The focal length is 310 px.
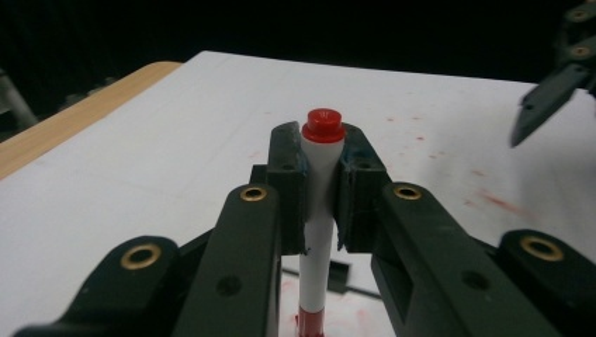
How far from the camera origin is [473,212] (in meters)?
0.212

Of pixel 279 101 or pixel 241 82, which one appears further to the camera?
pixel 241 82

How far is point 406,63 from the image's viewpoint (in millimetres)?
587

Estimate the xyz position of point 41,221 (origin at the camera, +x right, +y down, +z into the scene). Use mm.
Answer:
(-182, 37, 214)

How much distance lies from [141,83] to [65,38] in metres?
1.746

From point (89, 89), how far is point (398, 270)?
2259 millimetres

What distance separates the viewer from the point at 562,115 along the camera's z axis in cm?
30.9

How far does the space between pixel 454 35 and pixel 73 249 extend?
0.599 meters

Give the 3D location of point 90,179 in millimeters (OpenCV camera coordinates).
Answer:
(-171, 8, 249)

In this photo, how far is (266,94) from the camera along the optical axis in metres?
0.360

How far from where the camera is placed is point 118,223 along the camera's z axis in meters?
0.212

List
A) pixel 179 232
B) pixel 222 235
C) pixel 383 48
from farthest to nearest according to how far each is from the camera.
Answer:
1. pixel 383 48
2. pixel 179 232
3. pixel 222 235

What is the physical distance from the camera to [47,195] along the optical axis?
0.768 feet

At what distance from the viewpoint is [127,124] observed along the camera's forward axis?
31.5 cm

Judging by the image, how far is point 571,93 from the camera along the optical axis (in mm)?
144

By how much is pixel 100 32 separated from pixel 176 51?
1.004ft

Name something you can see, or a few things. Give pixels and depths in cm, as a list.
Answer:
- white marker (318, 225): 10.1 cm

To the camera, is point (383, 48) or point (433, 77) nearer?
point (433, 77)
